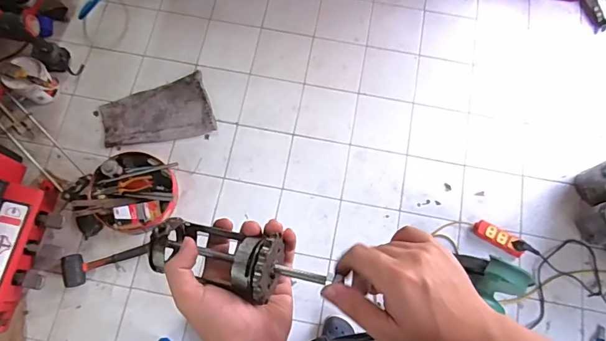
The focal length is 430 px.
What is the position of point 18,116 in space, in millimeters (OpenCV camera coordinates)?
(-925, -175, 1385)

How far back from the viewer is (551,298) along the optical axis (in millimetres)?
1304

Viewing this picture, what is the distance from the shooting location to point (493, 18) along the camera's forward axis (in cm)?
158.9

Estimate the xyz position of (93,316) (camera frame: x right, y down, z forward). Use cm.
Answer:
(-62.9, 43.7, 127.7)

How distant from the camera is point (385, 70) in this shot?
1.53 m

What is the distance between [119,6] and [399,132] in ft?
3.71

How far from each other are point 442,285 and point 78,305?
50.87 inches

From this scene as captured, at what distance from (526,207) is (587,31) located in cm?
75.6

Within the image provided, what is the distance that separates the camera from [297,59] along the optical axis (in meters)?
1.53

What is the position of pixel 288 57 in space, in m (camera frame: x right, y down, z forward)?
(-0.053, -0.406, 1.532)

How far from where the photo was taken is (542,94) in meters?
1.53

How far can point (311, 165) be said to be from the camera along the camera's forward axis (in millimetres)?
1422

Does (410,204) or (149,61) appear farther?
(149,61)

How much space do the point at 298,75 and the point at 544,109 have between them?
879mm

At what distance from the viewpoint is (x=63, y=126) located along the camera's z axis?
4.747 ft

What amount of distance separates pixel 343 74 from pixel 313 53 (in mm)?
133

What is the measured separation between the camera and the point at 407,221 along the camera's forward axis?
1.38 metres

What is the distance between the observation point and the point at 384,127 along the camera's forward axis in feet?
4.82

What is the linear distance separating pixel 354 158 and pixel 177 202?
596 millimetres

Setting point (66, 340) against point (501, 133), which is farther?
point (501, 133)

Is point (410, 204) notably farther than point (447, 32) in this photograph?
No
